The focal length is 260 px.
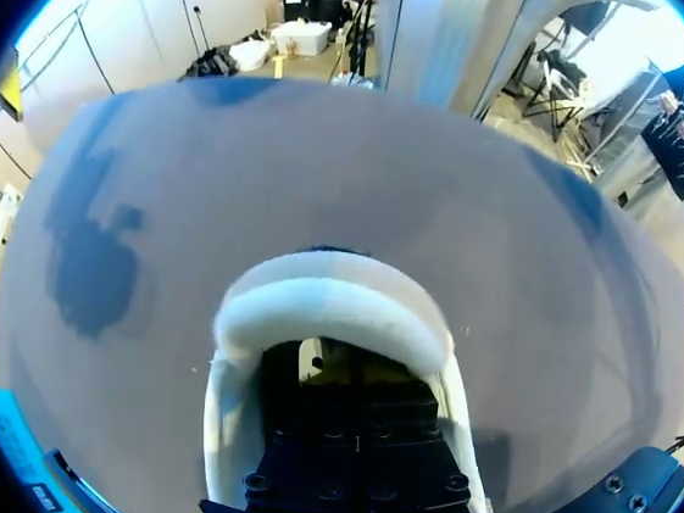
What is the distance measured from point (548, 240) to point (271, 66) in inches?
84.73

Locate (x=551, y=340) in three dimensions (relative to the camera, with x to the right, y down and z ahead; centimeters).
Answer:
(16.5, 6.7, 14.6)

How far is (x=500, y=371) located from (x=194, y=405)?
0.691 feet

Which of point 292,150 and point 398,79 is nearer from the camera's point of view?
point 292,150

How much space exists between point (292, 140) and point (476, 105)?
21.30 inches

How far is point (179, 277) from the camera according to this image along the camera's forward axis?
0.164 meters

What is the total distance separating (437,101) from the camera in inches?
18.75

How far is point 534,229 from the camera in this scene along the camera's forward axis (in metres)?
0.181

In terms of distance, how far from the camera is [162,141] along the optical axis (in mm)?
219

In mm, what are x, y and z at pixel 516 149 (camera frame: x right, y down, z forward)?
(189, -120, 218)

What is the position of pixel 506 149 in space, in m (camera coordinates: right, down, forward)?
(0.173, -0.116, 0.216)

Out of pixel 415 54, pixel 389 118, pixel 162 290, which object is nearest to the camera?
pixel 162 290

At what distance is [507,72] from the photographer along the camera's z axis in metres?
0.395

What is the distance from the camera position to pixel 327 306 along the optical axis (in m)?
0.061

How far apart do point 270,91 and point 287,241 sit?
0.194m

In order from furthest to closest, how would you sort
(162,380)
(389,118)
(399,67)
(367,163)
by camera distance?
(399,67), (389,118), (367,163), (162,380)

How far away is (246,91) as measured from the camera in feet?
0.801

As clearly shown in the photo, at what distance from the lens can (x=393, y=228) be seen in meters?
0.179

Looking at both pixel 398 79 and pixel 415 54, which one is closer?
pixel 415 54

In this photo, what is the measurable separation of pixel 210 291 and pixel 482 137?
28.6 cm

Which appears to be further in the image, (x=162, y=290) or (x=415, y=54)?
(x=415, y=54)

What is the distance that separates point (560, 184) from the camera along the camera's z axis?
0.669 feet

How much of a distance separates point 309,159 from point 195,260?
4.73 inches
